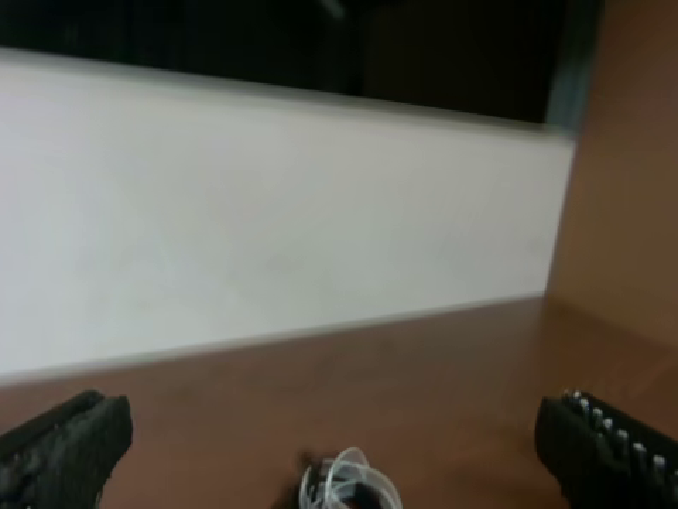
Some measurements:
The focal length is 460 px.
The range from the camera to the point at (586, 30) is 99.5 centimetres.
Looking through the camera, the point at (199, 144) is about 60.1 centimetres away.
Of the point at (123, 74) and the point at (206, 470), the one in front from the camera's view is the point at (206, 470).
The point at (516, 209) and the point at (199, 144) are 68.2 centimetres apart.
